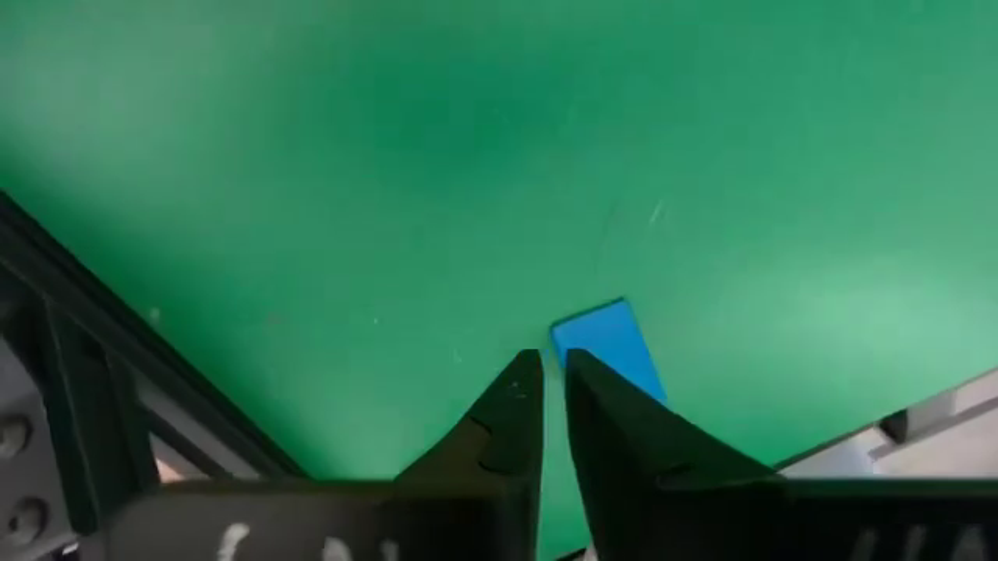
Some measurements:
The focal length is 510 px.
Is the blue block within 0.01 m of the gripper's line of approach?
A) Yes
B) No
B)
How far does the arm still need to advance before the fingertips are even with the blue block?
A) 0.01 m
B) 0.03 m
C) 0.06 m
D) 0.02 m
C)
